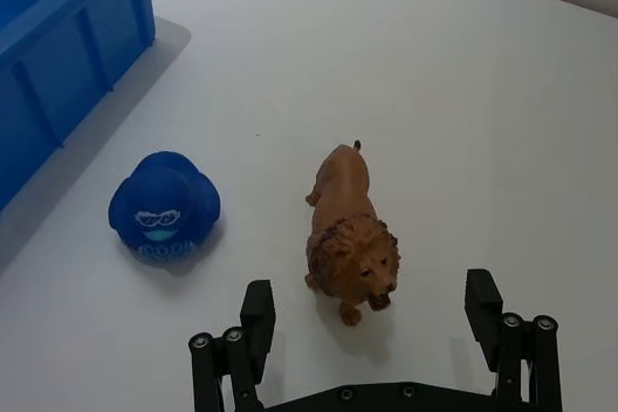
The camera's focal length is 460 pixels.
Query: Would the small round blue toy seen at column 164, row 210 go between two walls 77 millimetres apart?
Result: Yes
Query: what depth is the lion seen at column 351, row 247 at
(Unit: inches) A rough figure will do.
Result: About 6 inches
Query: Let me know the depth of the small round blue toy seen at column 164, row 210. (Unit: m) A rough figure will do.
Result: About 0.19 metres
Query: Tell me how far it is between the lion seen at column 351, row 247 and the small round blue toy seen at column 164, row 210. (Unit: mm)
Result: About 83 millimetres
